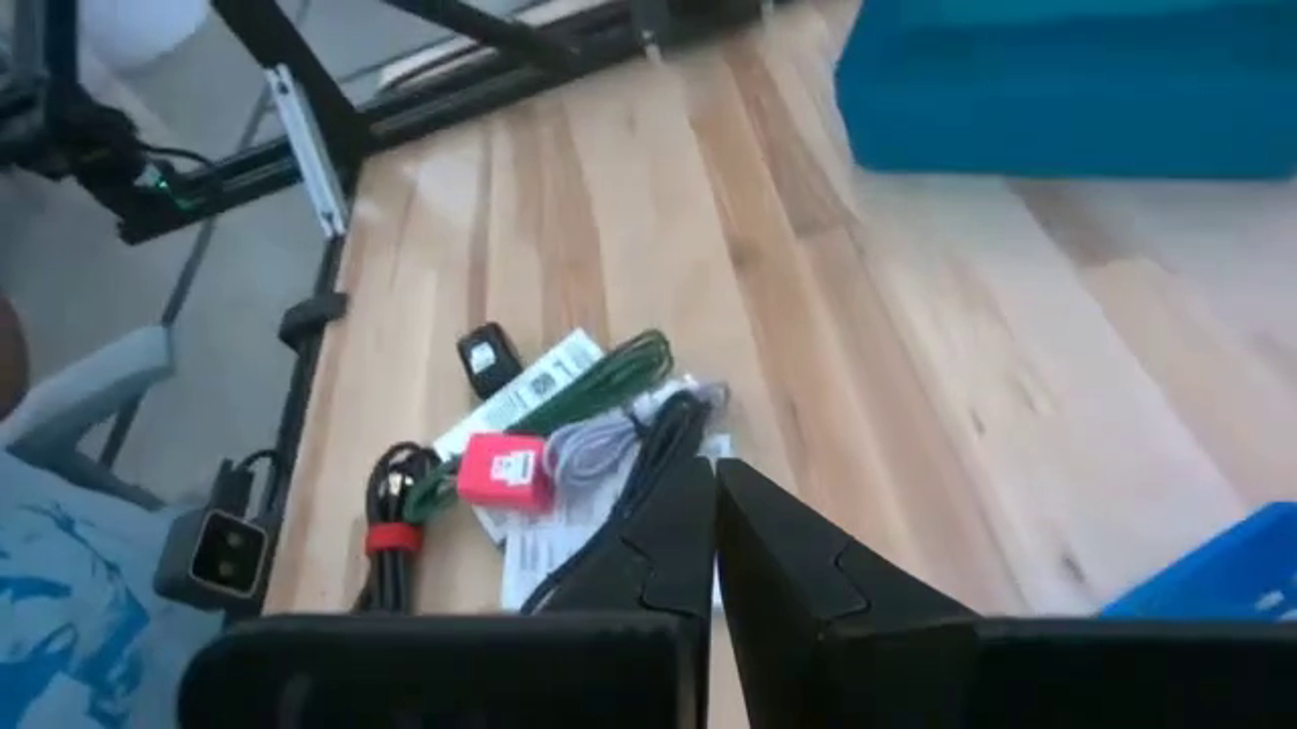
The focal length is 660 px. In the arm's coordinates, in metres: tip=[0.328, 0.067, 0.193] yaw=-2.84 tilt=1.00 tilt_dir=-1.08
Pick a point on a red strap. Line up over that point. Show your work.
Red strap: at (394, 535)
Spot straight below the gripper: (818, 693)
Error right in the image: about -0.211 m
Error up in the image: about 0.082 m
Image right, in the arm's axes = (cos(yaw), sin(yaw)) = (cos(-2.84), sin(-2.84)) = (-0.955, -0.297)
Image up, in the arm's axes = (-sin(yaw), cos(yaw)) = (0.297, -0.955)
Move = error right * image right + error up * image up = -0.211 * (-0.955, -0.297) + 0.082 * (0.297, -0.955) = (0.226, -0.016) m
New position = tip + move = (0.328, 0.067) + (0.226, -0.016) = (0.554, 0.051) m
Length of the move = sqrt(0.226^2 + (-0.016)^2) = 0.227 m
Lined up before the move (within 0.02 m)? 0.227 >= 0.02, so no
